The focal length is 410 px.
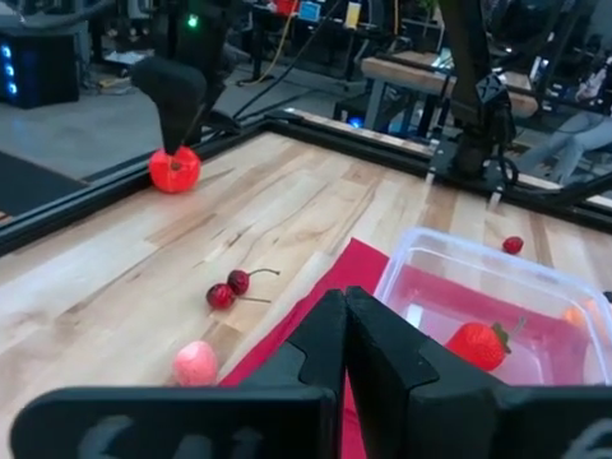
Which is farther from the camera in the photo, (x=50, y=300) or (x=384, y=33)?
(x=384, y=33)

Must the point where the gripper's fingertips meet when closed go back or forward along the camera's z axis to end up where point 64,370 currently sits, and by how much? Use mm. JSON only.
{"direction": "forward", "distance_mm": 170}

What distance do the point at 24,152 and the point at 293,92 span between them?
2.91 meters

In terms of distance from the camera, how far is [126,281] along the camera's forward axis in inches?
14.50

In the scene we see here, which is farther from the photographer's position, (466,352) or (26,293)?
(26,293)

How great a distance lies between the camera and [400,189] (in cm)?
67.9

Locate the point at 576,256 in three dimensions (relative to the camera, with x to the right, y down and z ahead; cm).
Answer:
(38.4, 3.9, 58.2)

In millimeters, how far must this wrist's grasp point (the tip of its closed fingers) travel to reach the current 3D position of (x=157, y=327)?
261

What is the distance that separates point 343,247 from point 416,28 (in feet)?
10.42

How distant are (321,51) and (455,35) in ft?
14.98

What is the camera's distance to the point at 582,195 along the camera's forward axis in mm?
677

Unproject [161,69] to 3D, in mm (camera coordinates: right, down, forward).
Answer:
(-135, -149, 384)

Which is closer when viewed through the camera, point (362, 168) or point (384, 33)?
point (362, 168)

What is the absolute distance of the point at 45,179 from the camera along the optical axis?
2.15m

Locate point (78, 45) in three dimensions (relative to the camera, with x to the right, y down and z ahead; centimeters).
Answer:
(-187.8, -152.1, 338.0)

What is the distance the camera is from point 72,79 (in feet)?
10.76

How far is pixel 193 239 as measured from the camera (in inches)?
17.58

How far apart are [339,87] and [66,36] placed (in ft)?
9.60

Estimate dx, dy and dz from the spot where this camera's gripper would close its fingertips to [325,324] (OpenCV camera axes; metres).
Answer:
(-0.006, -0.001, -0.028)

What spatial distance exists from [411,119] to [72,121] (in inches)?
99.19

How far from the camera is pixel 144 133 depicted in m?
2.99

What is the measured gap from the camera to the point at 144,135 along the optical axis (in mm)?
2938

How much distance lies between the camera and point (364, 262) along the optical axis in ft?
1.48

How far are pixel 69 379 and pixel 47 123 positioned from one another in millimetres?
3159

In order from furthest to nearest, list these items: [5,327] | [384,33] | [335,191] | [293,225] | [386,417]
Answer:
[384,33], [335,191], [293,225], [5,327], [386,417]

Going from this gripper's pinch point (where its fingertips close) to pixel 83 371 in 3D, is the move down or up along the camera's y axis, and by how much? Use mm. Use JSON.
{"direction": "down", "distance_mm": 78}

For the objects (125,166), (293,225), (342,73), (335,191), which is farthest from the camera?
(342,73)
